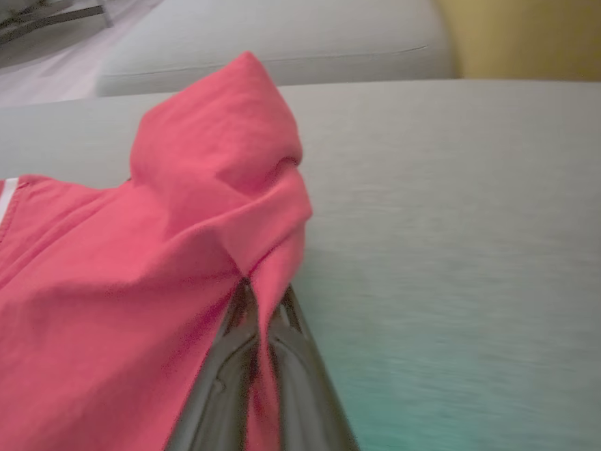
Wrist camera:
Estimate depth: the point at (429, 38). 0.520 m
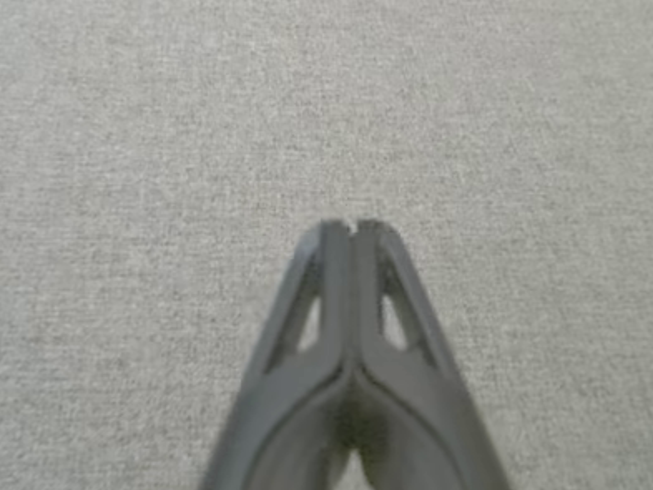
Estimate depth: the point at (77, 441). 0.185 m
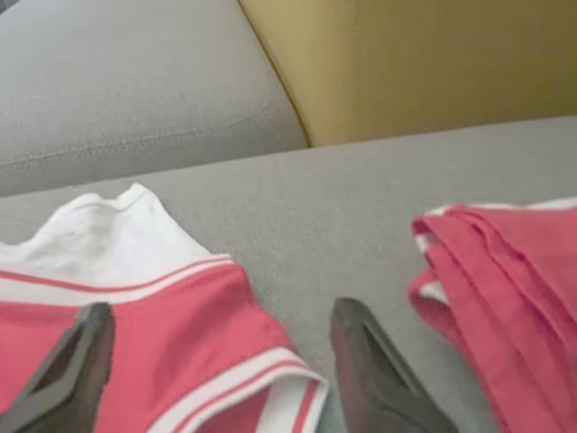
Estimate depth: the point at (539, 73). 0.530 m
